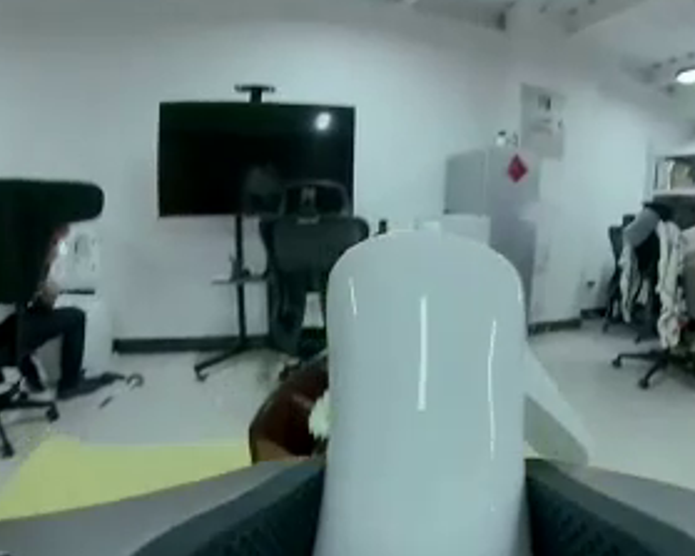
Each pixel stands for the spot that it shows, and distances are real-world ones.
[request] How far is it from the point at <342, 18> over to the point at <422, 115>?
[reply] 0.96 metres.
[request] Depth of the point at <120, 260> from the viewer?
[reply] 2.64 metres.
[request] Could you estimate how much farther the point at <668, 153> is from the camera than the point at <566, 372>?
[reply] 0.64 metres.
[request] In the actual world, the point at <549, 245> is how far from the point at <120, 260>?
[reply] 3.35 metres.
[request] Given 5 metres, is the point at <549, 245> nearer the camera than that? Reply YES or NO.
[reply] YES.
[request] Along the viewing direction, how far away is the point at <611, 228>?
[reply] 2.82 metres.
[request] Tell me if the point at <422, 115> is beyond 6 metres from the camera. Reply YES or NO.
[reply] NO.
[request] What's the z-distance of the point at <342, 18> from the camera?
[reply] 2.55 metres.
